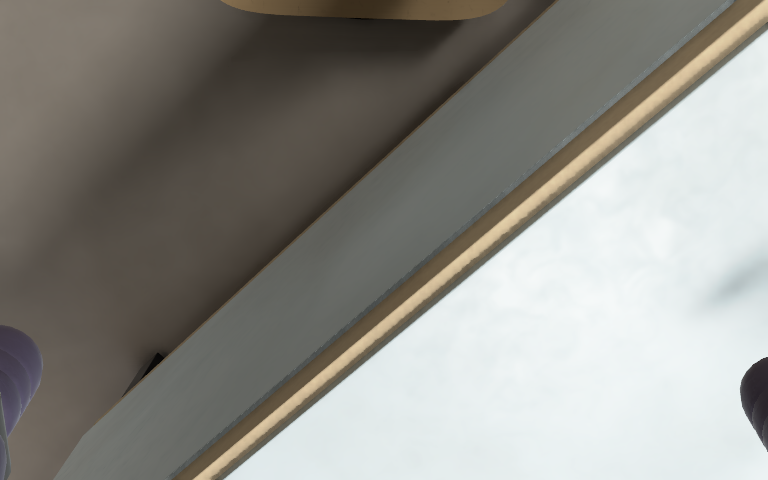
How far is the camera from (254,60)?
1.315m

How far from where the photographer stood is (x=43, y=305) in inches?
58.88

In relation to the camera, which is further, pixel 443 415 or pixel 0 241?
pixel 0 241

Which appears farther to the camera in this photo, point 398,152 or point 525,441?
point 398,152

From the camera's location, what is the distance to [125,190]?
1.406 m

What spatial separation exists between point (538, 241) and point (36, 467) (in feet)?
4.975

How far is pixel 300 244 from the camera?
3.722 ft

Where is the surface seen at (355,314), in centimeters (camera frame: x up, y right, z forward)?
(-7.0, -2.7, 65.8)

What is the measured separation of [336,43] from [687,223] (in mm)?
883

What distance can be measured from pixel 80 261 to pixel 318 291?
2.764 ft

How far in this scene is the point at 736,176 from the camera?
1.803ft

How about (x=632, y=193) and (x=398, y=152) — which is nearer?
(x=632, y=193)

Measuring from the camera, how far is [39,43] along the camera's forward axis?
1.309 meters

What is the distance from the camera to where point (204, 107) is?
134.7 cm

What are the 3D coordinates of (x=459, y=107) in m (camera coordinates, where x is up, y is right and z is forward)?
(0.190, 0.108, 1.010)

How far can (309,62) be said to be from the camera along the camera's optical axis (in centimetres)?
131.6

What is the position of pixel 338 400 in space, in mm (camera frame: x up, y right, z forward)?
(-142, -40, 624)

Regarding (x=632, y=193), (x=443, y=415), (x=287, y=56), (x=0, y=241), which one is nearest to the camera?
(x=632, y=193)

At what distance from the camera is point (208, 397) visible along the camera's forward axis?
0.836m

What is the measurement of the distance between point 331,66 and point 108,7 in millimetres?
418

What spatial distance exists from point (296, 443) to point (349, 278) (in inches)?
7.70

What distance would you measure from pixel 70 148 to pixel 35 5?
26.7cm

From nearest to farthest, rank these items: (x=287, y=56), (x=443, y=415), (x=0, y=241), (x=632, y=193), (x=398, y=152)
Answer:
(x=632, y=193) → (x=443, y=415) → (x=398, y=152) → (x=287, y=56) → (x=0, y=241)
